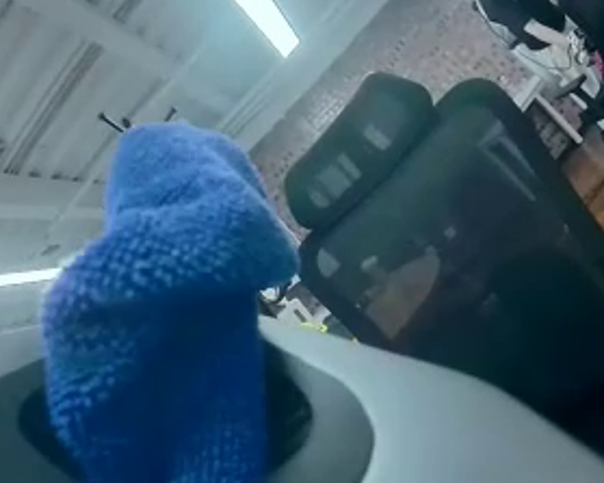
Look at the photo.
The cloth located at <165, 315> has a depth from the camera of 0.2 ft.
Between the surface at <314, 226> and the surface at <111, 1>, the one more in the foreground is the surface at <314, 226>.
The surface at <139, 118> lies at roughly 7.2 ft from the camera.
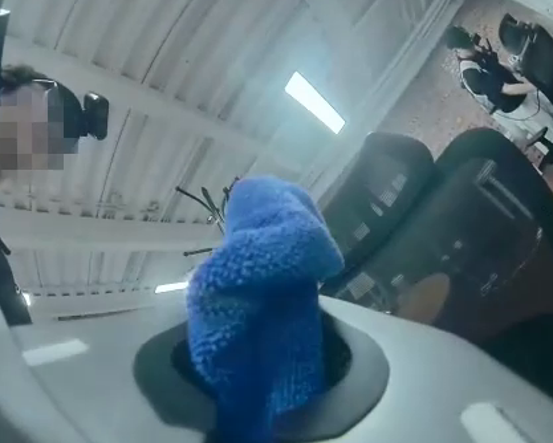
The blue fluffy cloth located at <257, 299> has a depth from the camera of 0.2 ft.
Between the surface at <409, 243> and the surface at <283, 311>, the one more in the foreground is the surface at <283, 311>.
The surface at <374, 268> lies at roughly 1.2 ft from the camera.
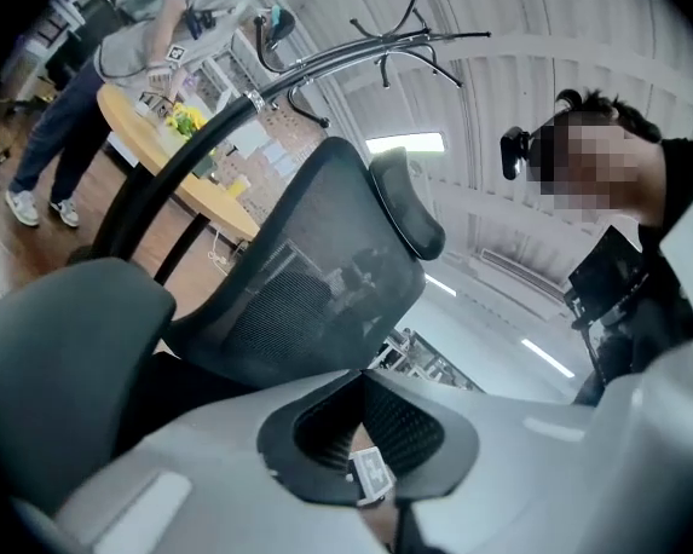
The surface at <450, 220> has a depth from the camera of 8.2 ft.
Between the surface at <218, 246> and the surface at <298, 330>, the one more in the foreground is the surface at <298, 330>.
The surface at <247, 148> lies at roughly 2.4 ft from the camera.
